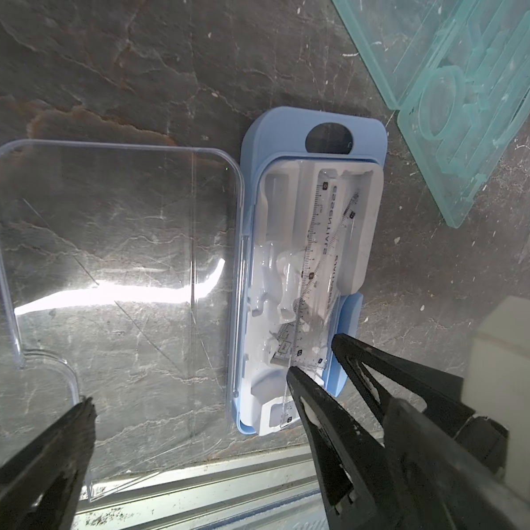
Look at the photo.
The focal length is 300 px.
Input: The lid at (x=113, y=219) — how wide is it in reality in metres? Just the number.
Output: 0.114
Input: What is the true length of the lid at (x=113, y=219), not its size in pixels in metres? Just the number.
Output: 0.173
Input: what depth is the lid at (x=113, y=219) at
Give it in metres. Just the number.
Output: 0.133
